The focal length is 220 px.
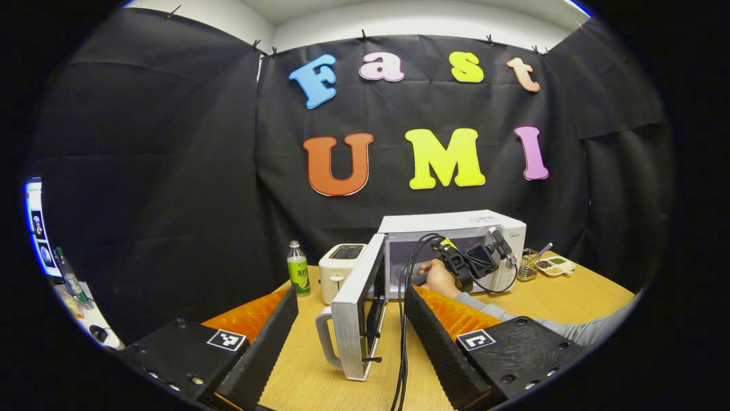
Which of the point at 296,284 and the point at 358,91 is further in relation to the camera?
the point at 358,91

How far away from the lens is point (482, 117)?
814 mm

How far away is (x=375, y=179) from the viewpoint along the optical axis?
34.84 inches

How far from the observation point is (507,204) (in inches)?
31.37

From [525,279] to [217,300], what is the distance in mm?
1119

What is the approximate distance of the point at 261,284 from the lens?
2.798ft

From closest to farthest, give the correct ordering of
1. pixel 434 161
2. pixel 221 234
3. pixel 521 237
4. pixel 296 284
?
pixel 521 237
pixel 296 284
pixel 221 234
pixel 434 161

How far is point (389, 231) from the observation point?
0.527 metres

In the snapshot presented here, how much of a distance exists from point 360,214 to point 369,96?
1.979ft

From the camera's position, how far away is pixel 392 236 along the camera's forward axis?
1.659ft

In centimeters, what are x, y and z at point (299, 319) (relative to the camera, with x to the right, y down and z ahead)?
(-15.9, 32.6, 45.5)

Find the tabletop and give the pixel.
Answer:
(305, 381)

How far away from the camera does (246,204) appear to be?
0.816 metres

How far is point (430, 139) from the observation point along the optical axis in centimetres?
86.0

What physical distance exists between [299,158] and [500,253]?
32.99 inches

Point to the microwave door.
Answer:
[359, 310]

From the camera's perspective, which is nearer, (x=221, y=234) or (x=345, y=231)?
(x=221, y=234)

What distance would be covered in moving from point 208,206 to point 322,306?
22.84 inches

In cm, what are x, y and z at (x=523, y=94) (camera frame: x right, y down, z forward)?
(82.8, -62.5, 75.1)

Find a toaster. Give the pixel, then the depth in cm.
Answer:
[340,263], 51.9 cm

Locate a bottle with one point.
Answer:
(297, 269)
